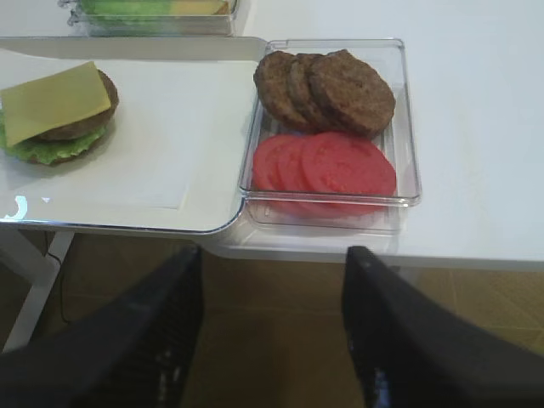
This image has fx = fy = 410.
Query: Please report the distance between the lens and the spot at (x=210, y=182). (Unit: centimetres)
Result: 37.2 cm.
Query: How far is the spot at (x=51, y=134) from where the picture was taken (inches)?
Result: 14.3 in.
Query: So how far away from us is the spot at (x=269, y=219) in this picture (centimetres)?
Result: 34.1 cm.
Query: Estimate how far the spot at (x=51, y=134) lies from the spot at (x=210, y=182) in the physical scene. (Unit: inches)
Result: 5.6 in.
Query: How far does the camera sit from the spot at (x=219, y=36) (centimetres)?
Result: 46.9 cm.
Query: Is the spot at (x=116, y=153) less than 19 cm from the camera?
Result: No.
